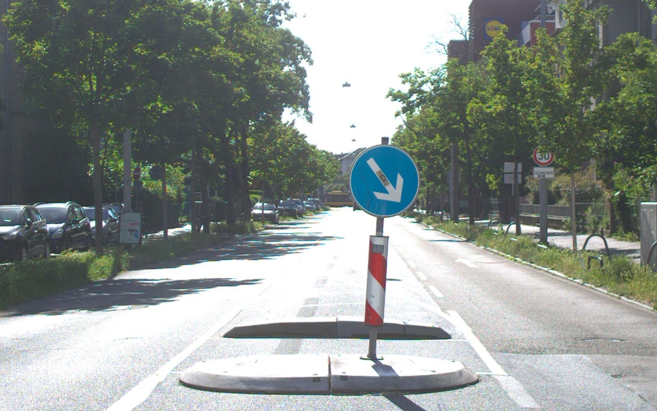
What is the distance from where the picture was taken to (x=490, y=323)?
17.6 metres

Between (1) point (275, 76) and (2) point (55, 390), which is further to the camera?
(1) point (275, 76)

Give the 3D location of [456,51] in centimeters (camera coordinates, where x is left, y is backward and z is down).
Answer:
(-689, -7343, -820)

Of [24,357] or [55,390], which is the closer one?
[55,390]

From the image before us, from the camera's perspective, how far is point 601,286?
83.8 ft

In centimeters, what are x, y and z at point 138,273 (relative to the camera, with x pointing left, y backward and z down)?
(433, -3112, 154)

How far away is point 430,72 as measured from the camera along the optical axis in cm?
6486

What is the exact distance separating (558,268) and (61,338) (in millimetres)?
18049

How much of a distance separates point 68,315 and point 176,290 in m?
4.72

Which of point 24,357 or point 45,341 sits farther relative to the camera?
point 45,341

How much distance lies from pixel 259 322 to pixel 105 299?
20.4 feet

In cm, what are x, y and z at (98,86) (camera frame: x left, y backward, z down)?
(566, -3346, -291)

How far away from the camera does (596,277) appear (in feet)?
89.0

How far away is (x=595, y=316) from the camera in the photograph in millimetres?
19042

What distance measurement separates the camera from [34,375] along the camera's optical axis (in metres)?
12.0

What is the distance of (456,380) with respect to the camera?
35.6 ft

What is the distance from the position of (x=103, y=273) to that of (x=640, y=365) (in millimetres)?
17886

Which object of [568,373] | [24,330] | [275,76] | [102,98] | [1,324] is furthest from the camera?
[275,76]

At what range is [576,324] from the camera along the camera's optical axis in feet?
57.7

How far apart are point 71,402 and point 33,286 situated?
1326 cm

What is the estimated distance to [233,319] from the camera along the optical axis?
17.6 m

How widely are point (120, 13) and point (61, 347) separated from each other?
17327 millimetres

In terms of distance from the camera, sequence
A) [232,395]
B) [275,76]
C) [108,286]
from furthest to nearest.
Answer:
[275,76]
[108,286]
[232,395]
